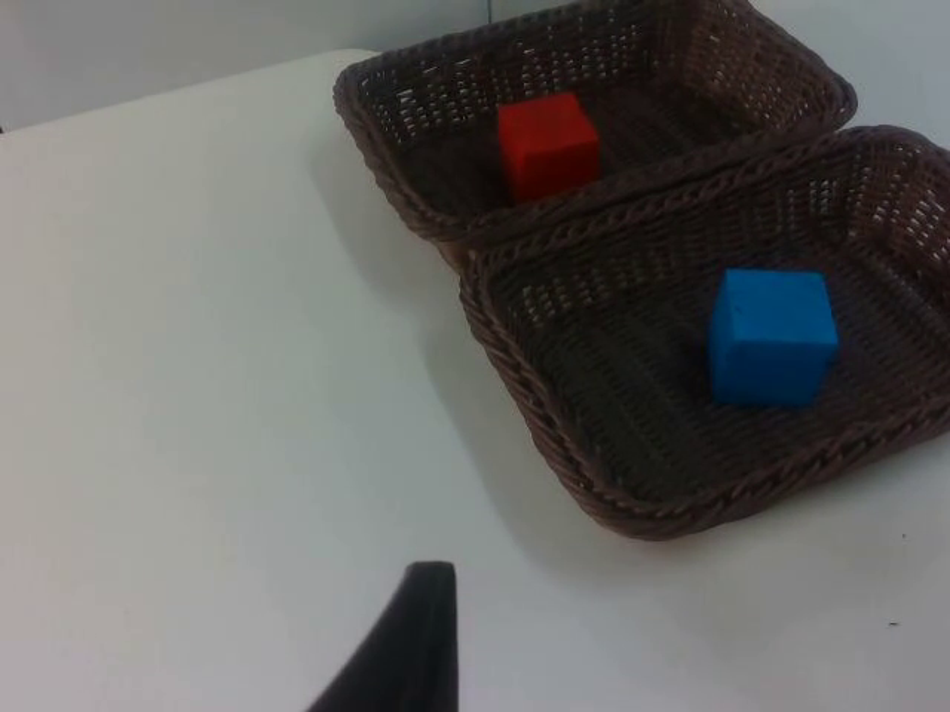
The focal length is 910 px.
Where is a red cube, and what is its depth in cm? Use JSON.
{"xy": [548, 144], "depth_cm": 53.9}
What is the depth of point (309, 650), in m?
0.416
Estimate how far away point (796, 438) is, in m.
0.465
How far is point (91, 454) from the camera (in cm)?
49.1
